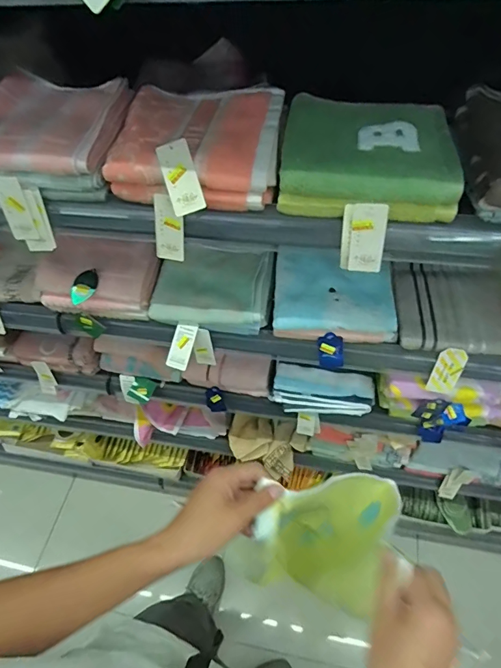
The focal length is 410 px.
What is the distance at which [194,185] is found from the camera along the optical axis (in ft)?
1.468

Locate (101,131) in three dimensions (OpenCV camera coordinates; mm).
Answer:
(-179, -244, 497)

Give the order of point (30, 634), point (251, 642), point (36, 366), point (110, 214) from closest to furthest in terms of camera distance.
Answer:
1. point (30, 634)
2. point (110, 214)
3. point (36, 366)
4. point (251, 642)

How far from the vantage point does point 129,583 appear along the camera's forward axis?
0.383 meters

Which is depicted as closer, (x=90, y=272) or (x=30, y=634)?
(x=30, y=634)

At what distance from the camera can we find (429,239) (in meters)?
0.454

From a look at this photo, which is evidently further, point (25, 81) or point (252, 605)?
point (252, 605)

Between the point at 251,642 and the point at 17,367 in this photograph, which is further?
the point at 251,642

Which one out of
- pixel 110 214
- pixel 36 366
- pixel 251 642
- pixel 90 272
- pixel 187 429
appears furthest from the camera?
pixel 251 642

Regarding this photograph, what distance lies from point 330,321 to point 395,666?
41.9 centimetres

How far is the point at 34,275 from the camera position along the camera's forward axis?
2.335 ft

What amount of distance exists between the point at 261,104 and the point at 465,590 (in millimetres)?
1672

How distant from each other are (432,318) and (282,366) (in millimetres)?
294

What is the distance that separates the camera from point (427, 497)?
4.048 feet

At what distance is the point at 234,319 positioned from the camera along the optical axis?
2.125 ft

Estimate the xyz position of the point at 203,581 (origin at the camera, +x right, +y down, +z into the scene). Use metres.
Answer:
(-0.152, 0.795, 1.323)

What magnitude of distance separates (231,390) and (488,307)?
499 millimetres

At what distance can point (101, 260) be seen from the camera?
709 mm

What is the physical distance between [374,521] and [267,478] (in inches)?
14.89

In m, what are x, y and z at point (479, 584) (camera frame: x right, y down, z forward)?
(0.791, 0.868, 1.424)

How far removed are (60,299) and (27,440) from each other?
105.1cm

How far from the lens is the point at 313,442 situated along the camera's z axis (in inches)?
42.58

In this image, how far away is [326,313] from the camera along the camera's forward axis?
63.7cm
